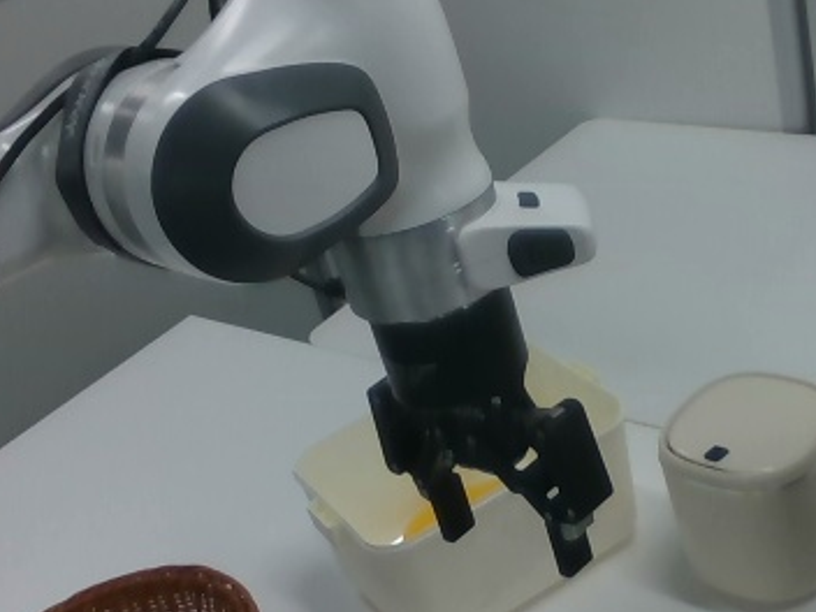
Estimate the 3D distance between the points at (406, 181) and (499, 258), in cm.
6.0
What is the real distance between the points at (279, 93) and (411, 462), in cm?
27.9
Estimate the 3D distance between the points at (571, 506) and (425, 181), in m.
0.183
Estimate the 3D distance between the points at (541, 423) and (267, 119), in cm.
21.1
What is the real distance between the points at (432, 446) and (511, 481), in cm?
5.7
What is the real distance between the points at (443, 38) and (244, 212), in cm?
13.6
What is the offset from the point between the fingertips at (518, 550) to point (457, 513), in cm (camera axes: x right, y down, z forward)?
-3.6, -1.9, 2.2
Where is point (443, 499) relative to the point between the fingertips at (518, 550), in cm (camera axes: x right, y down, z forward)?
-4.3, -2.8, 1.2
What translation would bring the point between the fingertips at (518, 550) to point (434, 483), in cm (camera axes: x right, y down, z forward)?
-4.8, -3.8, 0.7
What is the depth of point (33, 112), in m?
0.659
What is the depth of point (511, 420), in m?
0.722
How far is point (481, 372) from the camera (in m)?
0.707
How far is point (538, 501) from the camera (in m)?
0.738
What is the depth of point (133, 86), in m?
0.615
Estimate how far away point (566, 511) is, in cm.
72.6
